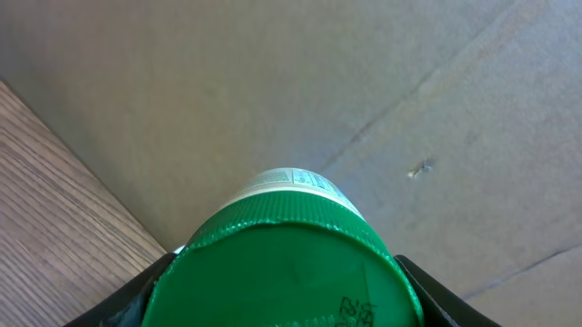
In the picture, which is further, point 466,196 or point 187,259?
point 466,196

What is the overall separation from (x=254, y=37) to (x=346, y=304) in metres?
0.199

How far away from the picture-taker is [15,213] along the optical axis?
0.225m

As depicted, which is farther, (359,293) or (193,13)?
(193,13)

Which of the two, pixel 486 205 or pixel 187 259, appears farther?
pixel 486 205

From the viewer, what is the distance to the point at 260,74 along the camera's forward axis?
22.3 centimetres

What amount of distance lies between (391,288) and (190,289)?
0.045 metres

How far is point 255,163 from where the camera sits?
245 mm

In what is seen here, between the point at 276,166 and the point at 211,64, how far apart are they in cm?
9.7

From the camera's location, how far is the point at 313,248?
2.68 inches

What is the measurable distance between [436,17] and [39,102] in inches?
14.62

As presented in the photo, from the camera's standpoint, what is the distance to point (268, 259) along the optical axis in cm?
6.7

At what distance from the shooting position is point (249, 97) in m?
0.231

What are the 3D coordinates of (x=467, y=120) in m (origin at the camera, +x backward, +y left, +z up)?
(-0.187, -0.115, 0.027)

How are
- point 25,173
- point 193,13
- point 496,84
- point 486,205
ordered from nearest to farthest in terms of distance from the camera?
point 496,84 → point 486,205 → point 193,13 → point 25,173

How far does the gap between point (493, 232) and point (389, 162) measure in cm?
8.5

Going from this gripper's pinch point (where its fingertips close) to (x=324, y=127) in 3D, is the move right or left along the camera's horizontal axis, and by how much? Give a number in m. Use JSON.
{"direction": "right", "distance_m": 0.027}

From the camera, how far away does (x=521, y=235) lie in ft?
0.644

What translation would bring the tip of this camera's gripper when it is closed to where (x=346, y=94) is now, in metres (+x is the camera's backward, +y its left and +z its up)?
(-0.112, -0.041, 0.082)

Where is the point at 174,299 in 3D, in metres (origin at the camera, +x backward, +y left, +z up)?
(-0.064, 0.025, -0.030)

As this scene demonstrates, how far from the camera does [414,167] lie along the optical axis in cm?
20.6

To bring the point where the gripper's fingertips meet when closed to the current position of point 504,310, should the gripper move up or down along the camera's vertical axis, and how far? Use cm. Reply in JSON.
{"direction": "down", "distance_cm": 7.4}

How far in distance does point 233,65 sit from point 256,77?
0.022 m

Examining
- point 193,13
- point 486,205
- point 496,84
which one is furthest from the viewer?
point 193,13

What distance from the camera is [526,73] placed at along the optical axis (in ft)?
0.559

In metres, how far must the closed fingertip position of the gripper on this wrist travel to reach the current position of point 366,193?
0.141

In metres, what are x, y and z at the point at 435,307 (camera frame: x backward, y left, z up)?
(-0.061, -0.030, -0.030)
